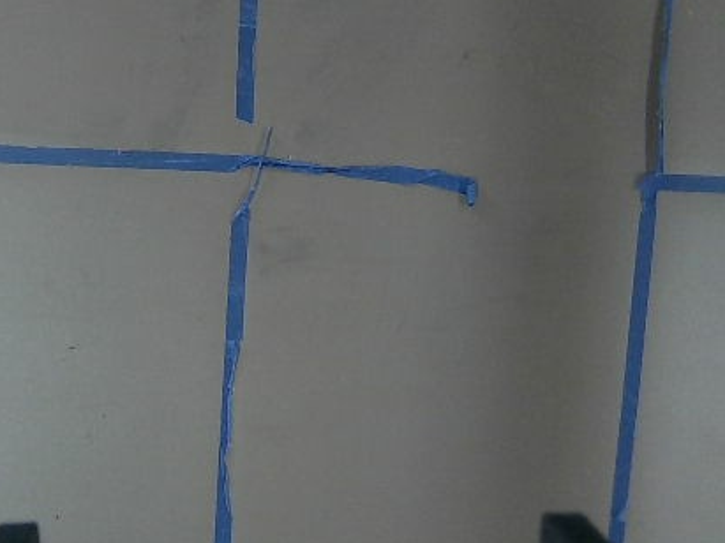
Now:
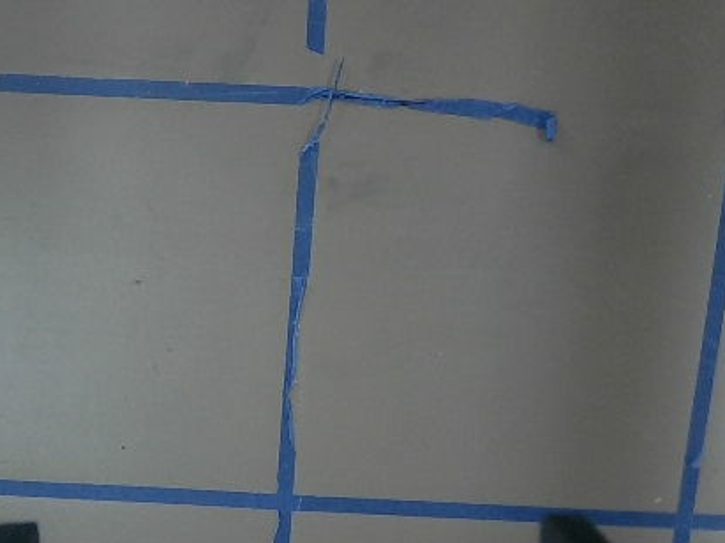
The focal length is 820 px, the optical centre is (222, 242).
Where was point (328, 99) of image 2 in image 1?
[258, 167]
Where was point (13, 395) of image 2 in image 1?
out of view
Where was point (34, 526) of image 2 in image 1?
on the gripper
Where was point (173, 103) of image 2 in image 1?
[106, 170]
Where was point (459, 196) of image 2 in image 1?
[386, 259]
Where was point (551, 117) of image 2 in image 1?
[471, 183]
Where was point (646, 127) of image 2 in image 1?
[561, 192]
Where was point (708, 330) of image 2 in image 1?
[627, 386]
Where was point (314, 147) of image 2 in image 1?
[245, 213]
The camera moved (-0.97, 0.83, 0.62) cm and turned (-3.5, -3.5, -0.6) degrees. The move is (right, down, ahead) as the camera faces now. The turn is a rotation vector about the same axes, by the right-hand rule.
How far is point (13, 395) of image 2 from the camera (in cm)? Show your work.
In image 1: out of view, so can't triangulate
Estimated depth ≈ 48.6 cm
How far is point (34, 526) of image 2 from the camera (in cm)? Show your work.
In image 1: it moves with the camera, so can't triangulate
Estimated depth ≈ 50.0 cm
